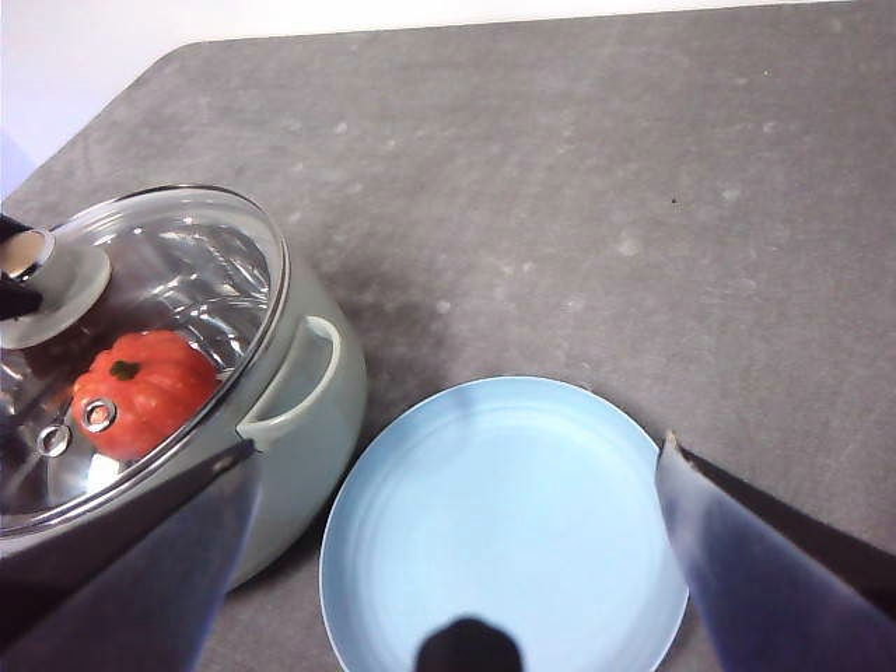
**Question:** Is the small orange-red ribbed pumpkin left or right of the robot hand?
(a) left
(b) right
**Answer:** (a) left

